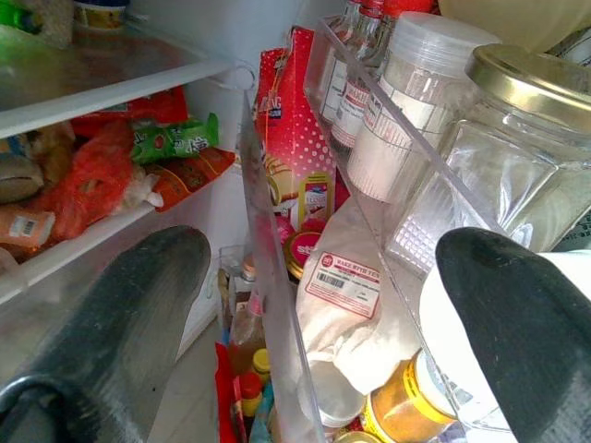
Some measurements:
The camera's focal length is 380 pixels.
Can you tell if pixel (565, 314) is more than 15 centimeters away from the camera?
No.
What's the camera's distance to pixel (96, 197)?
Estimated at 51.3 centimeters.
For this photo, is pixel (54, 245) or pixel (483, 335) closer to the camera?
Pixel (483, 335) is nearer the lens.
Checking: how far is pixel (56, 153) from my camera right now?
About 50.2 centimeters.
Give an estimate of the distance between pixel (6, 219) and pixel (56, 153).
I get 11.1 centimeters.
